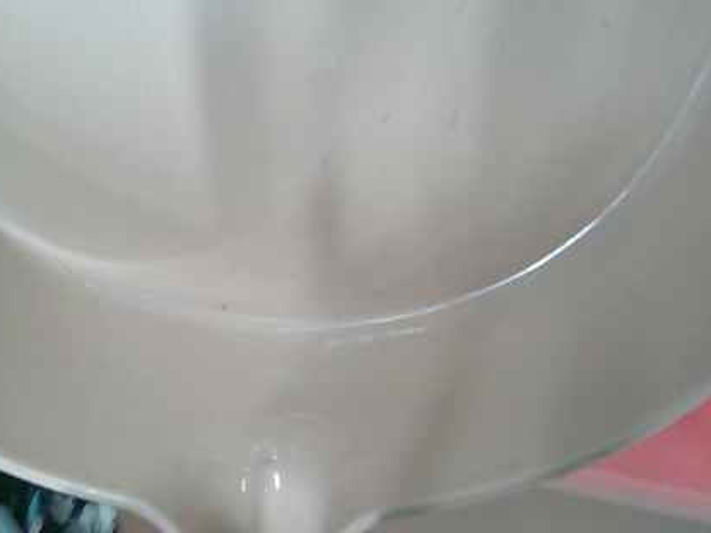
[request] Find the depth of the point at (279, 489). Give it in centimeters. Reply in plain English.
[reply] Depth: 12.9 cm.
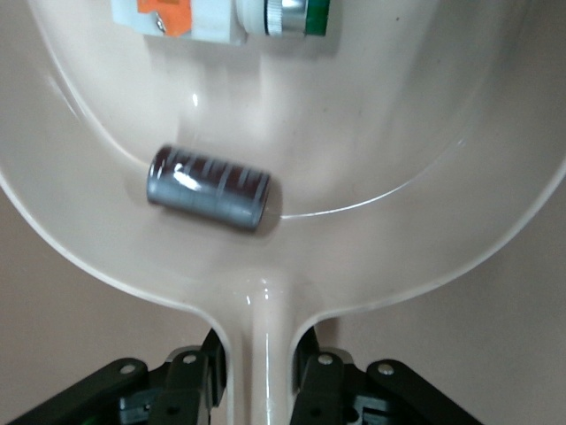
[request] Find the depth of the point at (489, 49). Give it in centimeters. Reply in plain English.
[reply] Depth: 13.1 cm.
